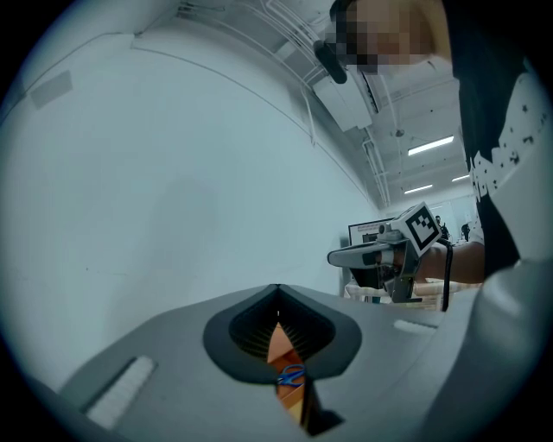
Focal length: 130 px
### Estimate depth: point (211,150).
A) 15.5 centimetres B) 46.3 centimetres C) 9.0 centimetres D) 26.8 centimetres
B

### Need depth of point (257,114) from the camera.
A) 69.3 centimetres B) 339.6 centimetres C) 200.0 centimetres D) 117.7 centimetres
A

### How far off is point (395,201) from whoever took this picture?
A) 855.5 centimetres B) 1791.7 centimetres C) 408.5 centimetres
C

